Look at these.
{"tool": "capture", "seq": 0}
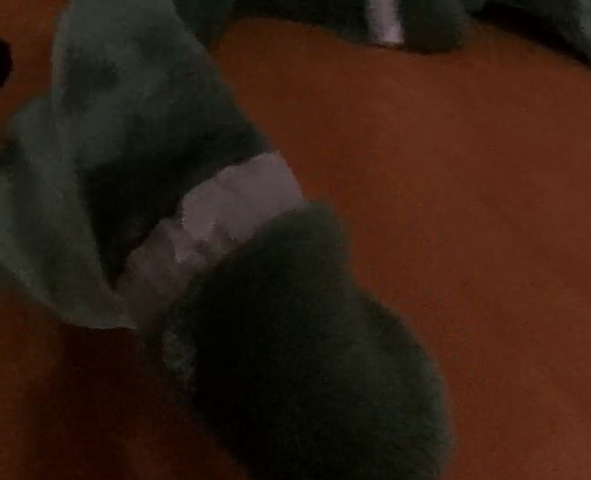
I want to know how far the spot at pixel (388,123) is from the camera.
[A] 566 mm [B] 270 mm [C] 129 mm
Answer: B
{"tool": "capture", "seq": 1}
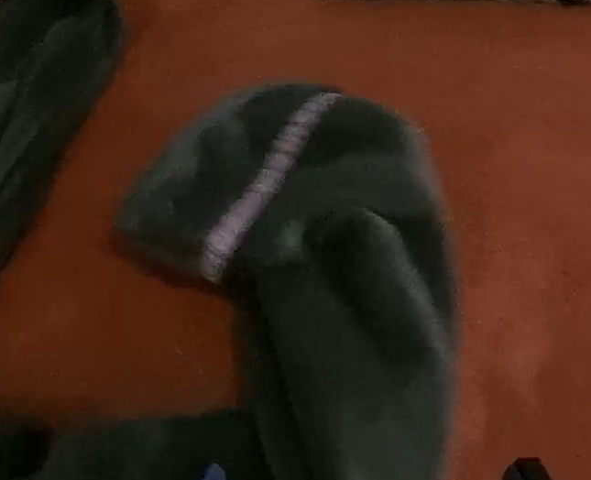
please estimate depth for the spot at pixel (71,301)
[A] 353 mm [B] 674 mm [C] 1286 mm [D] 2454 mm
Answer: A
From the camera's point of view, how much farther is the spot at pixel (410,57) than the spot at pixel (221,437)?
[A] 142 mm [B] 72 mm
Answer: A
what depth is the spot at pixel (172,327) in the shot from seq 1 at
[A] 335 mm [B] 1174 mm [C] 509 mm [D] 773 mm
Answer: A
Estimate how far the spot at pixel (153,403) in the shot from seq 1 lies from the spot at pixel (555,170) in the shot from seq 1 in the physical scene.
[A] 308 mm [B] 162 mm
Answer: A
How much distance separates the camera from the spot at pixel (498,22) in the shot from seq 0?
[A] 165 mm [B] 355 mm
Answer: B
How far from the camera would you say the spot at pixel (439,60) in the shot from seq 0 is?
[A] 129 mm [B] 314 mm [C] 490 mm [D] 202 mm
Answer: B
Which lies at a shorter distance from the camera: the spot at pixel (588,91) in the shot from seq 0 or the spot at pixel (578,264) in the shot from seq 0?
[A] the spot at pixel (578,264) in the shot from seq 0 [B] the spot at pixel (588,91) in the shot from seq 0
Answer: A
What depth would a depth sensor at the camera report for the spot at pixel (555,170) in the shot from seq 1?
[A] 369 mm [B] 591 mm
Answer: A
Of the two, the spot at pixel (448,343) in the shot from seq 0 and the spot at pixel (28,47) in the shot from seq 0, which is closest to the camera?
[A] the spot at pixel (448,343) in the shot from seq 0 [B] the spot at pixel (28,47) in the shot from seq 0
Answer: A
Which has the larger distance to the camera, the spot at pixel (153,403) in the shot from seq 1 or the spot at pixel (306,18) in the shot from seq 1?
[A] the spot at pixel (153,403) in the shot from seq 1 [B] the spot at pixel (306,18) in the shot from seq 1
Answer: B
